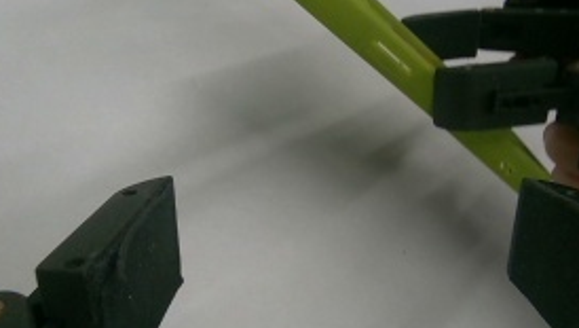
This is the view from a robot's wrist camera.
what depth is the case at (358, 26) at
(in cm) Answer: Somewhere near 16.4cm.
what depth is the point at (372, 22) at
(in cm) Answer: Somewhere near 16.3cm.
what depth is the point at (383, 168) at
(in cm) Answer: Somewhere near 27.6cm.
what depth is the point at (214, 79) at
(in cm) Answer: Somewhere near 24.6cm.
what depth is the point at (419, 128) at
(in cm) Answer: Somewhere near 31.3cm.
